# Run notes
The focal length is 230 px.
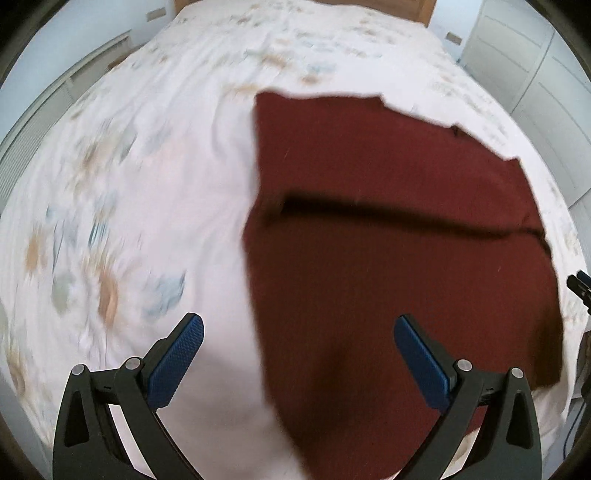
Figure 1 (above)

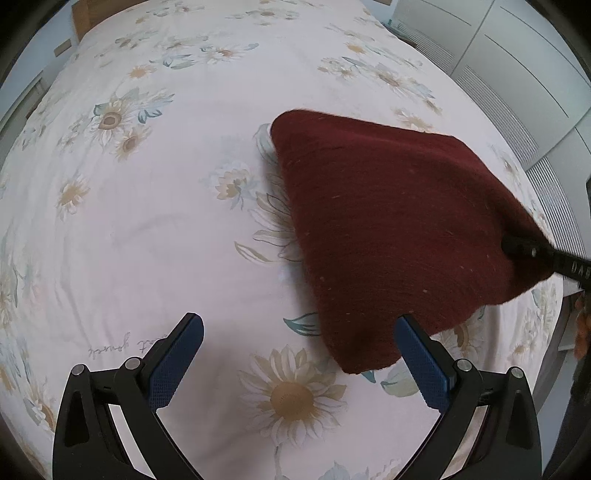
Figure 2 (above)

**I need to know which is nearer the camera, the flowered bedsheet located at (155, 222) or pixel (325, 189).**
Pixel (325, 189).

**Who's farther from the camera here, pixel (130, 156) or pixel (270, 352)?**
Pixel (130, 156).

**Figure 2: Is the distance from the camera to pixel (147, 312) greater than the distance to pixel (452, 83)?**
No.

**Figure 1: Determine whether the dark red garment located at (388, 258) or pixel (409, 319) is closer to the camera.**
Pixel (409, 319).

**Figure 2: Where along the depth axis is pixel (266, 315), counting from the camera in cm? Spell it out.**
Nineteen centimetres.

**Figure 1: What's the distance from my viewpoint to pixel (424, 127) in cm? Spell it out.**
Twenty-four centimetres.

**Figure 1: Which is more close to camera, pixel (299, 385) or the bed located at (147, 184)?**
Pixel (299, 385).

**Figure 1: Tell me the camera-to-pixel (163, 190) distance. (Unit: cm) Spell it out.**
Eighteen centimetres.

